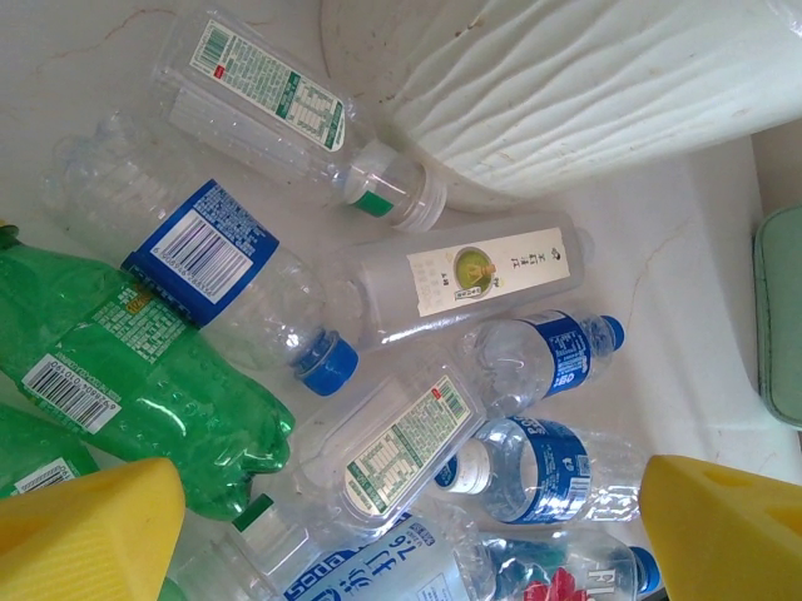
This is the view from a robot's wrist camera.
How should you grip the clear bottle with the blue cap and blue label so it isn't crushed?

Gently, around its body

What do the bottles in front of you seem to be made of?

Thin plastic

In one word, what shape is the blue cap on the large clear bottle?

Round

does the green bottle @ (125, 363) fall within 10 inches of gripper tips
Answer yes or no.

Yes

